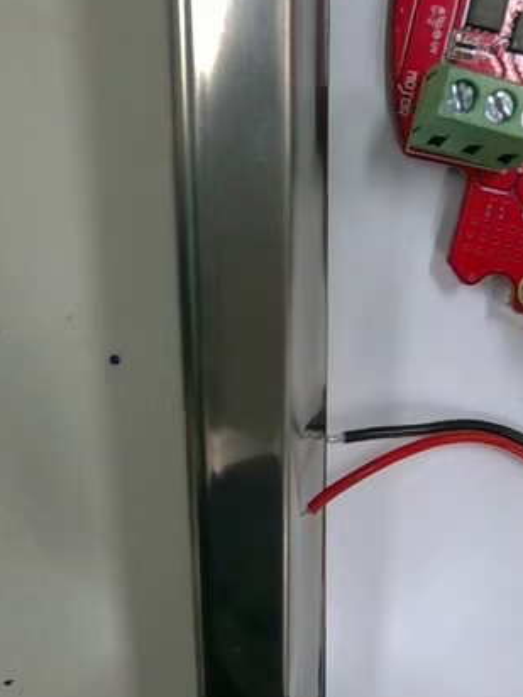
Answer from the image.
the spot at pixel (11,599) camera depth (cm): 11
the spot at pixel (481,477) observed depth (cm): 12
which nearer the spot at pixel (459,642) or the spot at pixel (473,173): spot at pixel (473,173)
camera-to-spot at pixel (110,176) distance (cm): 10
